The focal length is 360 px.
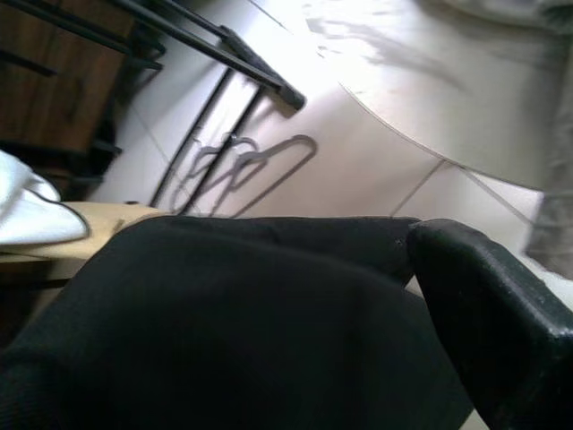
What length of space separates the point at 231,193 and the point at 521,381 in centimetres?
92.0

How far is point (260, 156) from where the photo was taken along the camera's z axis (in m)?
0.884

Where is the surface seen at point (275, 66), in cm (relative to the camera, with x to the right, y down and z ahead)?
(-2.4, -34.5, 85.8)

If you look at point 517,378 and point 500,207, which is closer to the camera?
point 517,378

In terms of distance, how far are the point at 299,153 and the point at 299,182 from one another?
65 millimetres

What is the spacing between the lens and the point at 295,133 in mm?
821

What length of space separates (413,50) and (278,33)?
685 millimetres

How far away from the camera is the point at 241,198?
933mm

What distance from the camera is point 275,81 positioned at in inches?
30.97

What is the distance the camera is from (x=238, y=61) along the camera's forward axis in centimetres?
71.1

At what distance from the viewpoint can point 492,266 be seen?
6.6 cm

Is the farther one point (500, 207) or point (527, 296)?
point (500, 207)

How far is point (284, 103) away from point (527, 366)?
836mm

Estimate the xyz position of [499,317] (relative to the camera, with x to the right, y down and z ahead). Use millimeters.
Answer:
(38, 19, 63)

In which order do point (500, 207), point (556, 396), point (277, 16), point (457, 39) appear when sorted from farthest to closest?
point (277, 16)
point (500, 207)
point (457, 39)
point (556, 396)

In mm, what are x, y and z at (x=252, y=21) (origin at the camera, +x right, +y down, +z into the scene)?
(-82, -480, 908)

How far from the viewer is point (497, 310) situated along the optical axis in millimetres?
63

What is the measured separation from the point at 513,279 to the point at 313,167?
0.741 m

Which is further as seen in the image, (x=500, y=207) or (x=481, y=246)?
(x=500, y=207)

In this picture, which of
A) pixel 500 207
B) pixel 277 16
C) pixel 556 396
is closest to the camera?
pixel 556 396

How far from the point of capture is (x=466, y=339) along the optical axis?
7.1 centimetres

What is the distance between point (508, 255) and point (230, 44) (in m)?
0.953

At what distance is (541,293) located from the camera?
0.060 meters
